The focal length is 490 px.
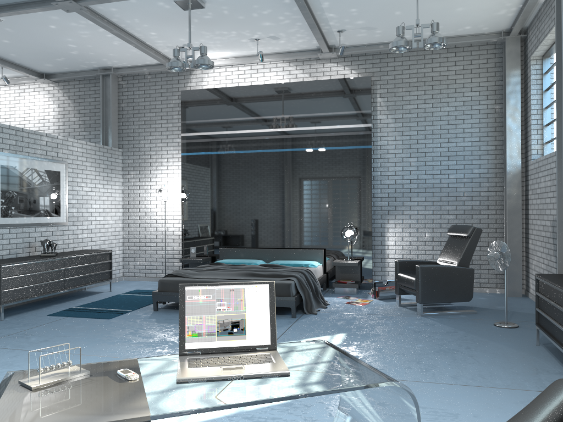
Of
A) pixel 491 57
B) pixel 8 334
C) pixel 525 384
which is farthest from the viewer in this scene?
pixel 491 57

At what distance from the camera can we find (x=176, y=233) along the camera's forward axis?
901 cm

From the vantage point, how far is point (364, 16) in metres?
6.77

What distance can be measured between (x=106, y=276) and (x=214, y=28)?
4.23m

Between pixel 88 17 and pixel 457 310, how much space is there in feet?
20.3

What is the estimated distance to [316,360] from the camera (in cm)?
186

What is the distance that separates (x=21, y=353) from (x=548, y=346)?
4919 millimetres

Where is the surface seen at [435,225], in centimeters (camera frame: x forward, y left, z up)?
(784, -248, -23)

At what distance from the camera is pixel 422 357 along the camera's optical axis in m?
4.27

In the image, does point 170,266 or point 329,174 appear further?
point 170,266

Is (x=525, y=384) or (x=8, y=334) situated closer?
(x=525, y=384)

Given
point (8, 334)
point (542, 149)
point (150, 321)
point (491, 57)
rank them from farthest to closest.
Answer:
point (491, 57) > point (542, 149) > point (150, 321) > point (8, 334)

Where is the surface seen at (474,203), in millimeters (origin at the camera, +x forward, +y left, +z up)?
(7690, -3048, 117)

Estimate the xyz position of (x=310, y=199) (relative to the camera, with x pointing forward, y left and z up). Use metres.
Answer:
(8.21, -0.50, 0.19)

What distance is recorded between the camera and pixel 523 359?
422 cm

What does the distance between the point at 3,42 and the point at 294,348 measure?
793cm

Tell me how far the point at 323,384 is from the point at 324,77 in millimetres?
7311

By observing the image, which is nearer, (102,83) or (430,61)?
(430,61)

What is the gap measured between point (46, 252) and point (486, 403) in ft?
20.2

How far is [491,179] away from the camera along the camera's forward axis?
7627 mm

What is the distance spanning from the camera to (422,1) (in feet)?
20.7

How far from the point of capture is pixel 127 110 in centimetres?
928

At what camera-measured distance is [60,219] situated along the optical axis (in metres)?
7.62
